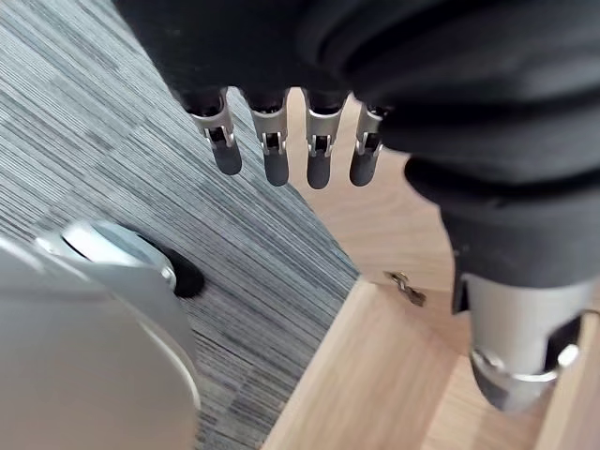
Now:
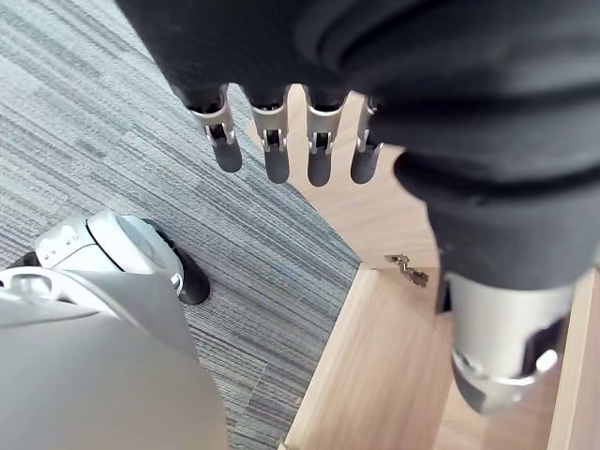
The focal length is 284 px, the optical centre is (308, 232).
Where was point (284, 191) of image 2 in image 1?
[288, 196]
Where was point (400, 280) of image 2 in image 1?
[398, 297]
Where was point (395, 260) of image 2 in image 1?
[393, 277]
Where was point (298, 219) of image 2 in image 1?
[301, 226]
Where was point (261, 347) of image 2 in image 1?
[249, 349]
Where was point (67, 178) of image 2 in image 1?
[74, 168]
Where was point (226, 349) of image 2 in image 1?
[213, 348]
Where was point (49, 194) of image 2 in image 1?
[53, 182]
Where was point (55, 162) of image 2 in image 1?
[63, 152]
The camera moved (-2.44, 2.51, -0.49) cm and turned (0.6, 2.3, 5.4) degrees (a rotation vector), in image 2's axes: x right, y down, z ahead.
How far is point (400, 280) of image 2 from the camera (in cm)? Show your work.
Match in image 1: (398, 297)
Lens distortion: small
With the camera's turn undone = (398, 297) rotated by (-0.6, -2.3, -5.4) degrees = (392, 291)
Disparity in y = 291 − 280 = 11 px
Pixels from centre = 291 − 232 = 59 px
Depth = (focal length × move down − pixels from centre × move ahead) / disparity = (284 × 2.51 − 59 × (-0.49)) / 11 = (712.84 − (-28.91)) / 11 = 741.75 / 11 = 67.4 cm
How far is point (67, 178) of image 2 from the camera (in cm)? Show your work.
Match in image 1: (74, 168)
Lens distortion: small
With the camera's turn undone = (74, 168) rotated by (-0.6, -2.3, -5.4) degrees = (50, 192)
Disparity in x = 50 − 67 = -17 px
Pixels from centre = 50 − 308 = -258 px
Depth = (focal length × move right − pixels from centre × move ahead) / disparity = (284 × (-2.44) − (-258) × (-0.49)) / (-17) = (-692.96 − 126.42) / (-17) = -819.38 / (-17) = 48.2 cm
